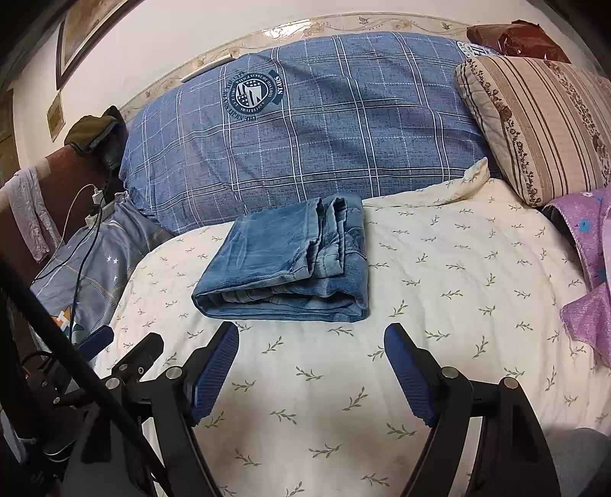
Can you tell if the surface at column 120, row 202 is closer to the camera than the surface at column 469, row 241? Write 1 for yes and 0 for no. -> 0
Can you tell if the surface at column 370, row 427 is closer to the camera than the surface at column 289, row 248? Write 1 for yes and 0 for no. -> 1
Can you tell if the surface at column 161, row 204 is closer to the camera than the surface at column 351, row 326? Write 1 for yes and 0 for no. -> 0
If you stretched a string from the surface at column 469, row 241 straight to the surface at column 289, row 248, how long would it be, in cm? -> 26.7cm
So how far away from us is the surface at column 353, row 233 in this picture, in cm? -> 29.4cm
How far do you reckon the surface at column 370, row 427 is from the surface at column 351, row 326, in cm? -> 11.1cm
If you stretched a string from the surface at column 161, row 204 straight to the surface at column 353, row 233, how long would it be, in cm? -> 55.7cm
